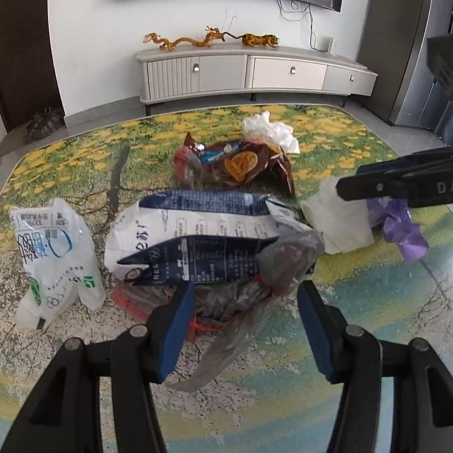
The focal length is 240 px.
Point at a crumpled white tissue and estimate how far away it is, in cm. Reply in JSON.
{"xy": [270, 129], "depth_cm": 25.4}
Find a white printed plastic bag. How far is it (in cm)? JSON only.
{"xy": [54, 256], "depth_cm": 12.6}
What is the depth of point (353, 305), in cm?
15.1
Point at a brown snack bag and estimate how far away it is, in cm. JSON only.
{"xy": [243, 164], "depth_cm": 18.6}
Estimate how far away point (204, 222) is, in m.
0.156
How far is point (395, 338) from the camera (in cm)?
13.3
